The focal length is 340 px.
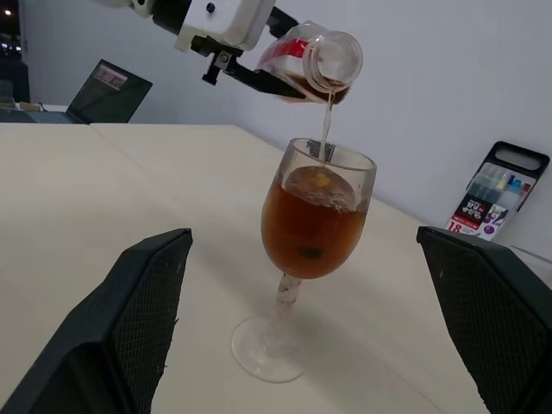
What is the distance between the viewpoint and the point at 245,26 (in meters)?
0.222

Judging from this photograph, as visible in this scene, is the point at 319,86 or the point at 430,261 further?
the point at 319,86

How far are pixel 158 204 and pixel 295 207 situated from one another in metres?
0.307

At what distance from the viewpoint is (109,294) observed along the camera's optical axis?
0.064 metres

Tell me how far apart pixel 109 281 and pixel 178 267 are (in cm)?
2.4

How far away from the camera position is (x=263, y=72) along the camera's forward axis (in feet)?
0.802

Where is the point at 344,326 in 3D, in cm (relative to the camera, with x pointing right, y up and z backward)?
(7.2, -12.0, -34.0)

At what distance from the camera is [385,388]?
285mm

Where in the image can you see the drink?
(327, 116)

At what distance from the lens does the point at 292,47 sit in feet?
0.726

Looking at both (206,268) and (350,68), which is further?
(206,268)

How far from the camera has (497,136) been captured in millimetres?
586

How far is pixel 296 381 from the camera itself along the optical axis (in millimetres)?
269

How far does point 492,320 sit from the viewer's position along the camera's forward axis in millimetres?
69

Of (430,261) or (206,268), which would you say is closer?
(430,261)

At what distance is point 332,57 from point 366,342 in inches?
10.16

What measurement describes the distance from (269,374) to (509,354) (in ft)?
0.769

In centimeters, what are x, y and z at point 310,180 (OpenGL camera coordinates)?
(2.3, 1.6, -20.5)
